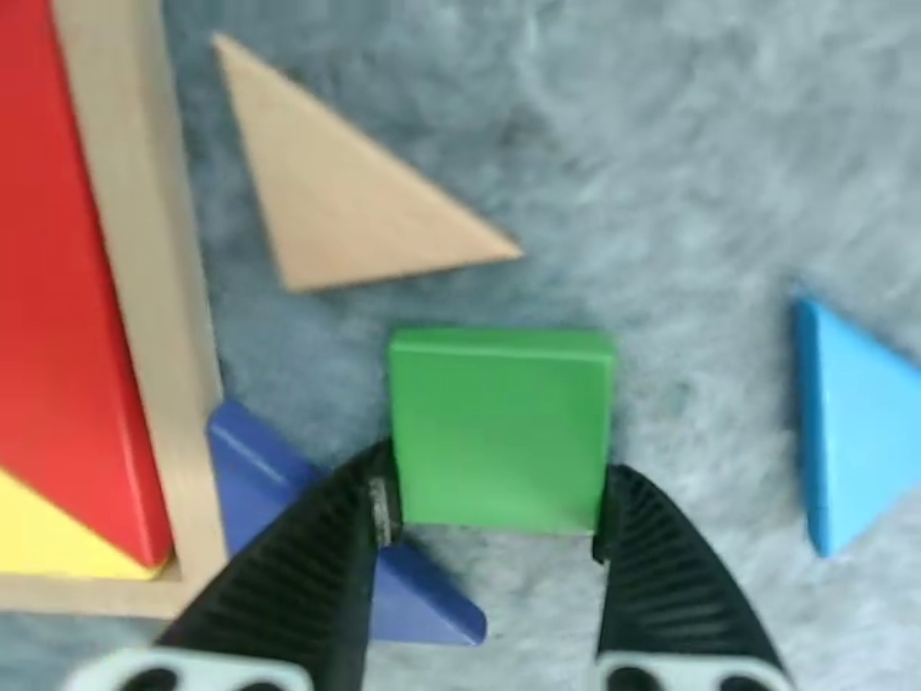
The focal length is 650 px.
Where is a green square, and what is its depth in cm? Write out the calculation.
Position in the image: (500, 429)
Endpoints: (391, 428), (610, 433)
Size in the image = √((610 − 391)² + (433 − 428)²) = 219 px
Physical size ≈ 3.5 cm
Distance = focal length × physical size ÷ size in the image = 650 × 3.5 ÷ 219 = 10.4 cm
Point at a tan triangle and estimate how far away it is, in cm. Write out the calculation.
Position in the image: (338, 209)
Endpoints: (278, 269), (372, 139)
Size in the image = √((372 − 278)² + (269 − 139)²) = 160 px
Physical size ≈ 2.3 cm
Distance = focal length × physical size ÷ size in the image = 650 × 2.3 ÷ 160 = 9.3 cm
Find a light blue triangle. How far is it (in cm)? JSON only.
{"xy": [852, 423], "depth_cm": 10.2}
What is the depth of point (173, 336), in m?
0.098
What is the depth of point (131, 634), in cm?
13.8
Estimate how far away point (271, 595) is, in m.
0.085
